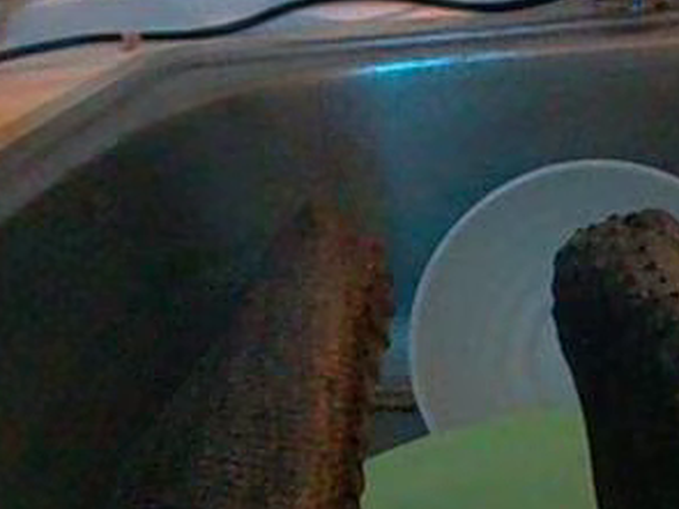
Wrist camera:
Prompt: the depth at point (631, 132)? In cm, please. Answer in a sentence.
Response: Point (631, 132) appears at a camera distance of 45.5 cm.

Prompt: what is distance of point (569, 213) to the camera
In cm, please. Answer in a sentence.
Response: Relative to the camera, point (569, 213) sits at a depth of 44.4 cm.

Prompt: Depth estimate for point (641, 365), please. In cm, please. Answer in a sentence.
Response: In camera coordinates, point (641, 365) has a depth of 7.8 cm.

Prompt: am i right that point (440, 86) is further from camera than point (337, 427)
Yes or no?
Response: Yes

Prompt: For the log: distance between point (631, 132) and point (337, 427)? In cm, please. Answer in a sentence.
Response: The distance from point (631, 132) to point (337, 427) is 42.2 cm.

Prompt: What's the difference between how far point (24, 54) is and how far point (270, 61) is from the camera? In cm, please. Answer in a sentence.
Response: The distance from the camera to point (24, 54) exceeds that to point (270, 61) by 7.9 cm.

